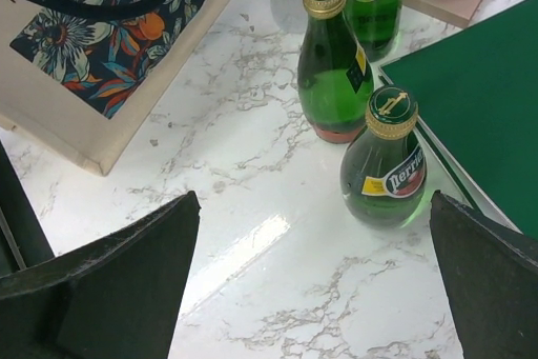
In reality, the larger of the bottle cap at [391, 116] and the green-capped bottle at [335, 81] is the green-capped bottle.
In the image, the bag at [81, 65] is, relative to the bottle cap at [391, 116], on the left.
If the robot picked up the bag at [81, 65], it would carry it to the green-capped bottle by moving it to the right in the frame.
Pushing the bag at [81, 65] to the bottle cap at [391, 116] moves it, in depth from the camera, closer
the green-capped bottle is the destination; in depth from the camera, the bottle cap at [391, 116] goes farther
